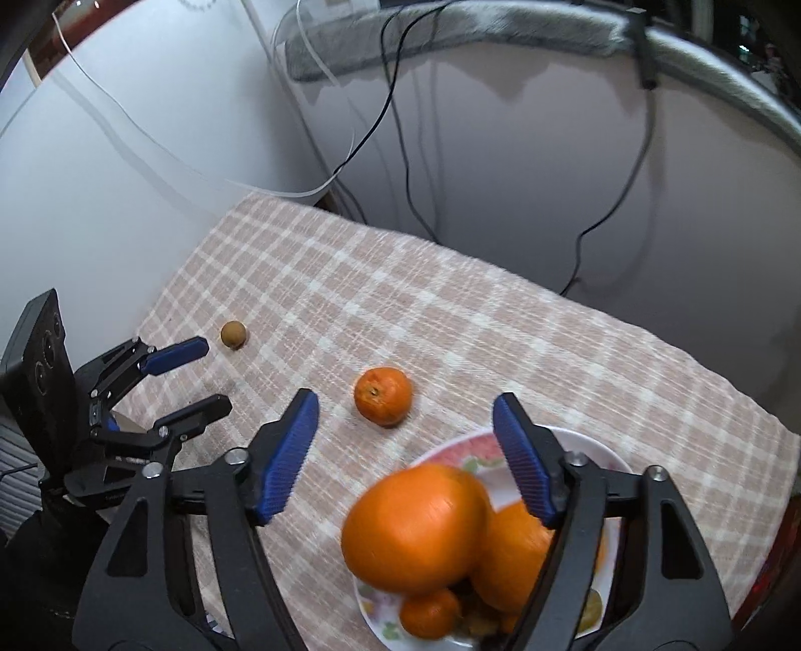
Jaw opening for the small tangerine?
roughly 3.9 cm

hey which is further back, the little brown fruit or the small tangerine
the little brown fruit

Quick one: depth of the flowered plate?
roughly 15.8 cm

